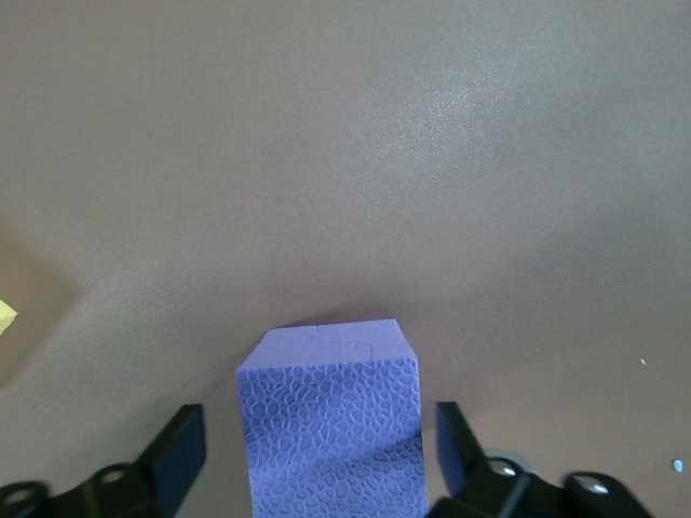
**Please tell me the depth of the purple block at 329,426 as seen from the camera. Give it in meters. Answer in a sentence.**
Seen from the camera, the purple block at 329,426 lies at a depth of 0.135 meters.

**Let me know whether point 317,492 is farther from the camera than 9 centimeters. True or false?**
true

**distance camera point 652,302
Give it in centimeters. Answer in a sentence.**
Point 652,302 sits 19.6 centimeters from the camera.

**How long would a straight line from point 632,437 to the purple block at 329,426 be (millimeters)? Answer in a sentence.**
The distance of point 632,437 from the purple block at 329,426 is about 162 millimeters.

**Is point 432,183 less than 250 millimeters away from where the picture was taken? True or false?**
true

